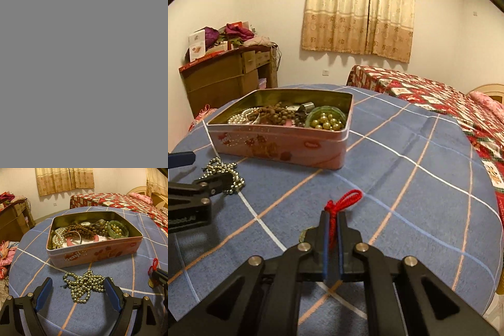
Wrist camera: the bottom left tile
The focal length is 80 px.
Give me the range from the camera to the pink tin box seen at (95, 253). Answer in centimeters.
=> 13.8 centimeters.
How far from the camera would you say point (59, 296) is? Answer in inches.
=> 4.2 inches.
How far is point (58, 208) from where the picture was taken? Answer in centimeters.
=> 189.3 centimeters.
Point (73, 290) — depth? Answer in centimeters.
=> 11.3 centimeters.
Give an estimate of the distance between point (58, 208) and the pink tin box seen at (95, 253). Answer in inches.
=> 88.9 inches.
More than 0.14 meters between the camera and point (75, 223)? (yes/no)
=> Yes.
